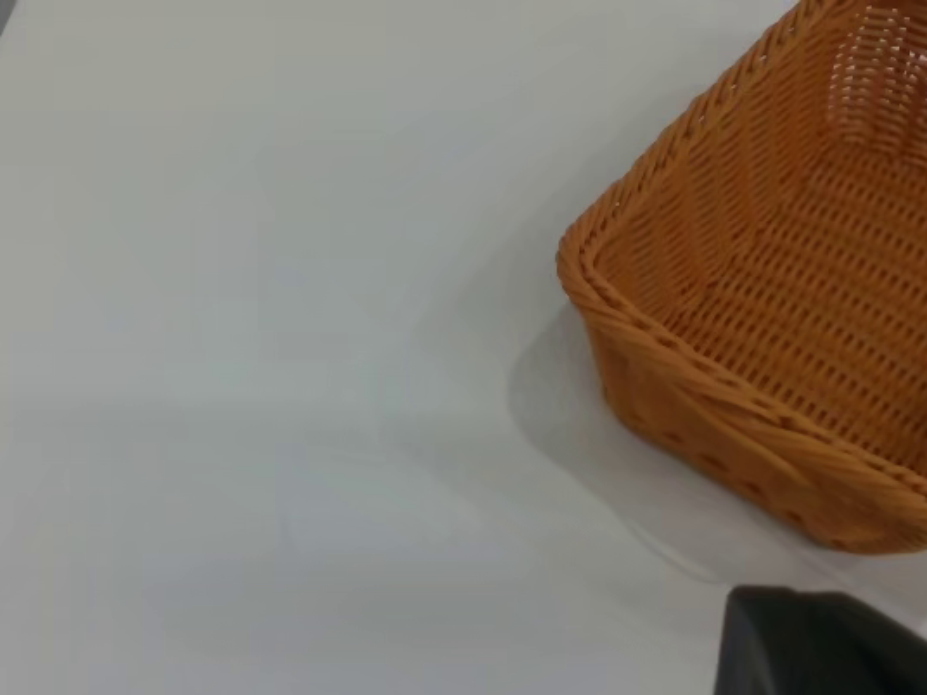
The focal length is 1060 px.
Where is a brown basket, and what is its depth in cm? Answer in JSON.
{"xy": [753, 277], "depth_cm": 54.3}
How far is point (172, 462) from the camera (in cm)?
50.4
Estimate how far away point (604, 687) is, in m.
0.45
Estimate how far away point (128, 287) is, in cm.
55.2
